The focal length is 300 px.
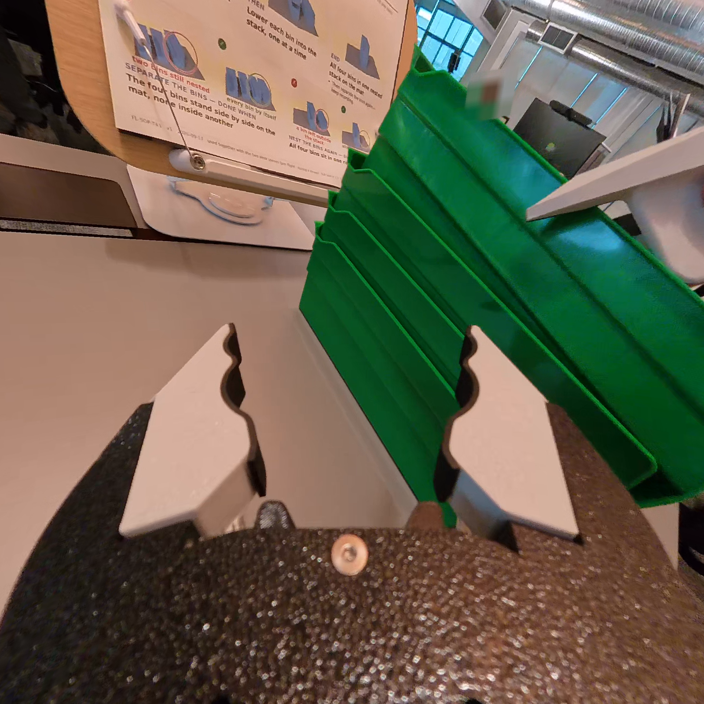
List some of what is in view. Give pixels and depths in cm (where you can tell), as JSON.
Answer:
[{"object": "white stand", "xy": [228, 205], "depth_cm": 40.6}, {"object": "grey mat", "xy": [133, 343], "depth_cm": 23.4}, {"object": "instruction sheet", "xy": [247, 76], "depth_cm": 26.0}, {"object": "dark monitor", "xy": [560, 133]}]

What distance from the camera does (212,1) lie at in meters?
0.228

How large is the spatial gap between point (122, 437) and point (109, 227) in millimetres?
334

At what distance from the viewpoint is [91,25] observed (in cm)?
19.5

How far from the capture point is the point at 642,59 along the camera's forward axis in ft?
15.241

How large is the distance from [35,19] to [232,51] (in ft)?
5.039

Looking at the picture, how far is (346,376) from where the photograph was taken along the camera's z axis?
0.299m

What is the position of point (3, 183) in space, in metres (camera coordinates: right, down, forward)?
(-0.329, -0.159, 0.279)

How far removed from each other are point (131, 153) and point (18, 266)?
126 mm

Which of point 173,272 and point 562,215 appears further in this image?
point 173,272

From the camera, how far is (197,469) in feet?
0.222

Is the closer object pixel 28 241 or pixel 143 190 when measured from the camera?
pixel 28 241

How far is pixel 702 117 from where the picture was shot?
445.4 cm

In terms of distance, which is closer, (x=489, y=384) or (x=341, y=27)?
(x=489, y=384)

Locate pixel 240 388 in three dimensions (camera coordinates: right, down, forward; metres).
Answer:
(-0.040, 0.013, 0.106)

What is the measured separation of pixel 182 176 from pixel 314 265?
135 mm

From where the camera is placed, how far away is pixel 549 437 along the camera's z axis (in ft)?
0.248

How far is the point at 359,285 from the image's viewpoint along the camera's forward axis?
252 millimetres
